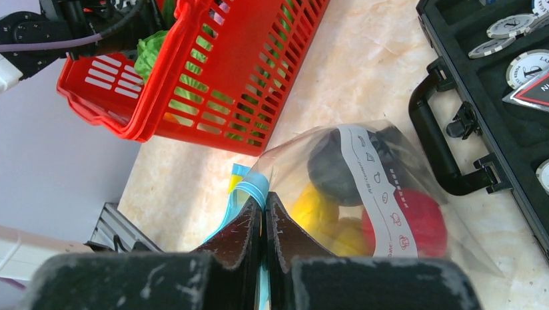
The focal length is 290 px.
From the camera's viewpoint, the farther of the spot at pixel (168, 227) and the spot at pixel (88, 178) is the spot at pixel (88, 178).
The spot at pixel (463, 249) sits 29.3 cm from the camera.
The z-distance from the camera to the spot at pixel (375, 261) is 3.4 cm.
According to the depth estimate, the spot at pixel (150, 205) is 65.5 cm from the camera.
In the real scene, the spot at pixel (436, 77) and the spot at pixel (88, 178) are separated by 78.2 cm, point to point.
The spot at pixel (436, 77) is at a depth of 32.3 cm.
